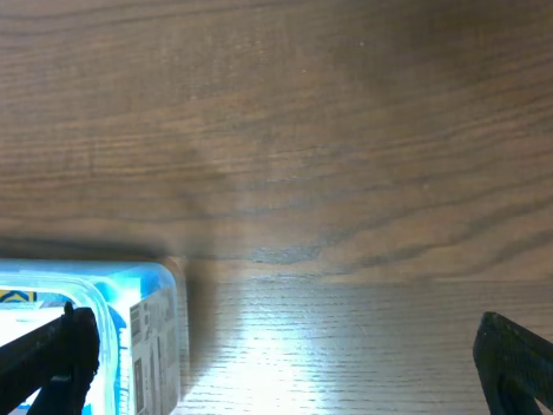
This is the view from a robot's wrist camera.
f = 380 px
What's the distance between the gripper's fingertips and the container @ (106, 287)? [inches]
~6.4 inches.
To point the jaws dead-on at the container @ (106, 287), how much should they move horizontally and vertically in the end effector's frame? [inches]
Left by 4.1 inches, down by 2.6 inches.
